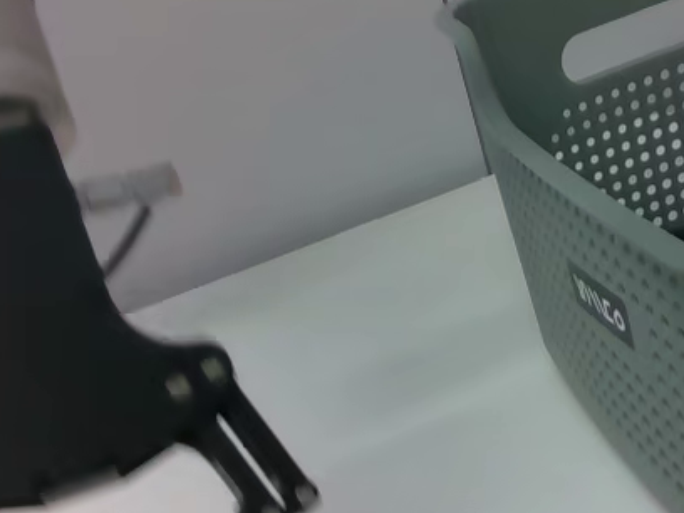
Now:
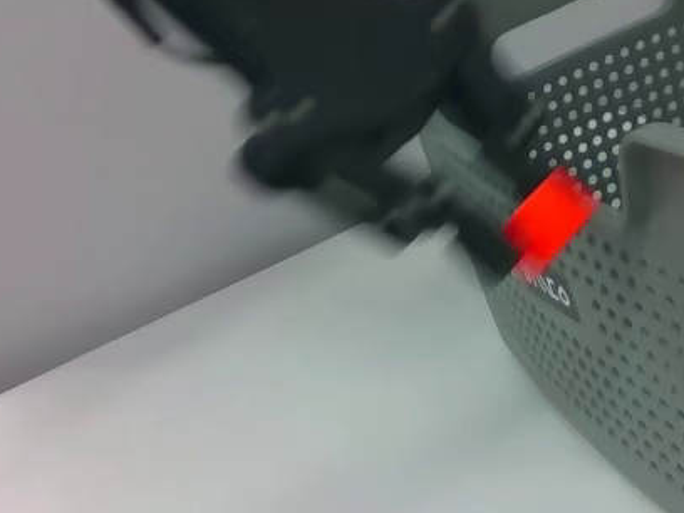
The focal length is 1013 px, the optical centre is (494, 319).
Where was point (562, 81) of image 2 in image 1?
[631, 87]
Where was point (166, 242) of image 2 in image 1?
[216, 209]
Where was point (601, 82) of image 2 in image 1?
[670, 92]
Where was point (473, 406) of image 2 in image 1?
[511, 411]
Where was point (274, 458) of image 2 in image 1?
[307, 443]
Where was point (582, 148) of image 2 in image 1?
[644, 157]
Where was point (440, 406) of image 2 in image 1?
[477, 407]
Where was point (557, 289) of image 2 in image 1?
[612, 311]
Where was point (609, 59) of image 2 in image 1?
[681, 68]
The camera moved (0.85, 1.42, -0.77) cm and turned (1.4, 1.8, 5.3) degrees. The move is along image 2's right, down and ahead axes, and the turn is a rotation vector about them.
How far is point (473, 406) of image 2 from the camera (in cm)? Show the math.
Match in image 1: (511, 411)
Lens distortion: small
With the camera's turn undone = (511, 411) rotated by (-1.4, -1.8, -5.3) degrees = (489, 435)
Disparity in y = 435 - 406 = 29 px
Pixels from centre = 435 - 319 = 116 px
Depth = (focal length × move down - pixels from centre × move ahead) / disparity = (1013 × 1.42 - 116 × (-0.77)) / 29 = (1438.46 - (-89.32)) / 29 = 1527.78 / 29 = 52.7 cm
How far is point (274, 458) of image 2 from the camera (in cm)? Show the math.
Match in image 1: (307, 443)
Lens distortion: small
With the camera's turn undone = (307, 443) rotated by (-1.4, -1.8, -5.3) degrees = (287, 487)
Disparity in y = 487 - 458 = 29 px
Pixels from centre = 487 - 319 = 168 px
Depth = (focal length × move down - pixels from centre × move ahead) / disparity = (1013 × 1.42 - 168 × (-0.77)) / 29 = (1438.46 - (-129.36)) / 29 = 1567.82 / 29 = 54.1 cm
